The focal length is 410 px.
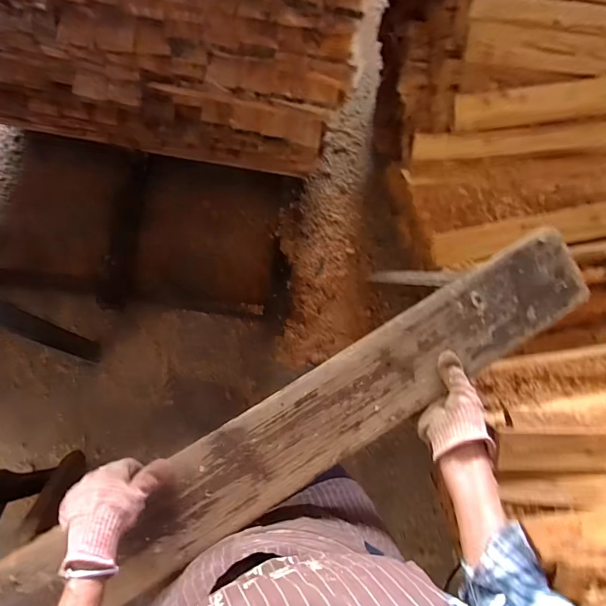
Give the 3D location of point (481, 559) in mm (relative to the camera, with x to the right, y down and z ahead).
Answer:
(179, 259, 390)

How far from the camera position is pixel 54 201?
47.67 inches

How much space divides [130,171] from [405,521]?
1345 millimetres

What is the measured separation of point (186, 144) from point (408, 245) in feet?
2.253

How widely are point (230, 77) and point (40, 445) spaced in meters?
1.070

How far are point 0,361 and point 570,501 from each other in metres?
1.430

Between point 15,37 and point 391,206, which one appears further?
point 391,206

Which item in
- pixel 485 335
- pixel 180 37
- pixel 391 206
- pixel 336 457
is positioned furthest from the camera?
pixel 391 206

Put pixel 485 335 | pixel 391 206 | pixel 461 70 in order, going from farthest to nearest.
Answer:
pixel 391 206
pixel 461 70
pixel 485 335

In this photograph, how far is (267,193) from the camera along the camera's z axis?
4.268 ft

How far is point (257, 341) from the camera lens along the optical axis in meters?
1.195

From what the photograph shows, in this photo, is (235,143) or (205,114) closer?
(205,114)

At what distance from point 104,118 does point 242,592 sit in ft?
3.794

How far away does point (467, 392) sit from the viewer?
516 millimetres

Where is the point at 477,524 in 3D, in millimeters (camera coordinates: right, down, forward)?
(186, 240, 421)

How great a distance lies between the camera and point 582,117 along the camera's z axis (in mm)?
1108

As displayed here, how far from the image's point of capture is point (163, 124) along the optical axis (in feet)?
3.638

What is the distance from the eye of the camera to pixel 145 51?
0.909 metres

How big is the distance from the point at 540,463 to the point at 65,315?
48.66 inches

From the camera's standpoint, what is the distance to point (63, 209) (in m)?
1.209

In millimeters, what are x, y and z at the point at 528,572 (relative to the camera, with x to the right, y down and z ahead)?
(216, 260, 375)

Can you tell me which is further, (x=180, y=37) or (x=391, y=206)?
(x=391, y=206)

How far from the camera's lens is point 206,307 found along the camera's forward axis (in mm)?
1219
